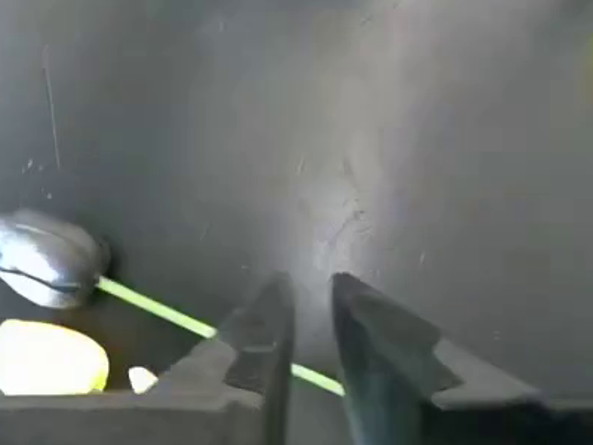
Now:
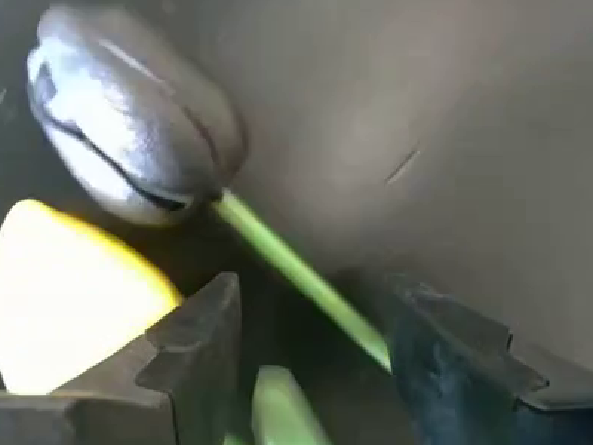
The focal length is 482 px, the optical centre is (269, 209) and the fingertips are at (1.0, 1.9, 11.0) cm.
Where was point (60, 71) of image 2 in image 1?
[1, 245]
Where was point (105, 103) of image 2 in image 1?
[26, 250]
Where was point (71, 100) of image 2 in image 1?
[9, 255]
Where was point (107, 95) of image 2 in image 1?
[26, 247]
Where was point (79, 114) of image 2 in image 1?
[15, 261]
